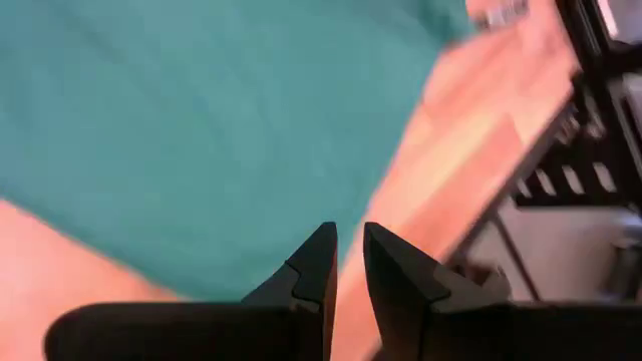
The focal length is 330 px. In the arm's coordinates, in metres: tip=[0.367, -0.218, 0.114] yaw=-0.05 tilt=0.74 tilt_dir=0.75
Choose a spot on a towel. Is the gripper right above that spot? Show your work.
Towel: at (202, 120)
Going straight down, the gripper lands at: (237, 237)
Error right in the picture: about -0.028 m
Error up in the picture: about 0.075 m
Picture right, in the arm's axes = (cos(yaw), sin(yaw)) = (cos(-0.05), sin(-0.05)) = (0.999, -0.050)
Picture up, in the arm's axes = (-sin(yaw), cos(yaw)) = (0.050, 0.999)
Move = error right * picture right + error up * picture up = -0.028 * (0.999, -0.050) + 0.075 * (0.050, 0.999) = (-0.024, 0.076) m
New position = tip + move = (0.367, -0.218) + (-0.024, 0.076) = (0.343, -0.142) m
Length of the move = sqrt((-0.024)^2 + 0.076^2) = 0.080 m
Lined up (within 0.02 m)? 0.080 >= 0.02, so no
